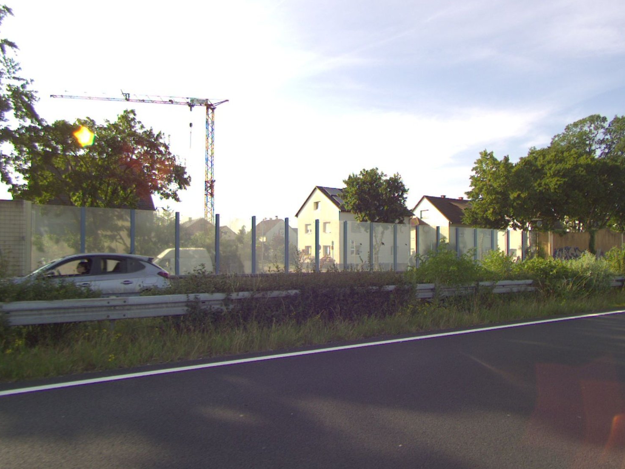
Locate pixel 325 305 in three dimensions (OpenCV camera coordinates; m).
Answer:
(0.24, 1.28, 7.82)

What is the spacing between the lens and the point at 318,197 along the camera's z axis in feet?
172

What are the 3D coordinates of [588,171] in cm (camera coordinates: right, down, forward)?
(2743, -599, 4317)

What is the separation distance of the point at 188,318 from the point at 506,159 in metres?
42.4

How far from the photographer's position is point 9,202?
15.1 meters

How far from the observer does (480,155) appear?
128 feet

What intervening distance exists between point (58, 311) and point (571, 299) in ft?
37.9

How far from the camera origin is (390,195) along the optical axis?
101ft

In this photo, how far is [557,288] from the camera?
38.1 feet

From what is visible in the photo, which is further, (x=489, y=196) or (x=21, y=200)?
(x=489, y=196)

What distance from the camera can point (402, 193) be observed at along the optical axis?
32.1 m

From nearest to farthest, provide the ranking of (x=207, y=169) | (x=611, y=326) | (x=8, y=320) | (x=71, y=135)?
(x=8, y=320), (x=611, y=326), (x=71, y=135), (x=207, y=169)

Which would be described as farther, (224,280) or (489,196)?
(489,196)

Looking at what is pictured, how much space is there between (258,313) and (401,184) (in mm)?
24988

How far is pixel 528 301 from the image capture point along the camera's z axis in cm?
1040

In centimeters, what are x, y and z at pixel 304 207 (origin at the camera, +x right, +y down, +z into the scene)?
(-104, -344, 5503)

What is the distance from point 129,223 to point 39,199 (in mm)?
6140

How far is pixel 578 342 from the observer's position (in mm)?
6860

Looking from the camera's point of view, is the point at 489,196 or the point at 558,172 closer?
the point at 489,196

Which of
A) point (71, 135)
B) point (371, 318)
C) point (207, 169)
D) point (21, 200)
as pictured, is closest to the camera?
point (371, 318)

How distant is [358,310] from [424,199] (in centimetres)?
5831

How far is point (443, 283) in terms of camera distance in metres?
9.77

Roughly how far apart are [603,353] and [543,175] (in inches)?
1486
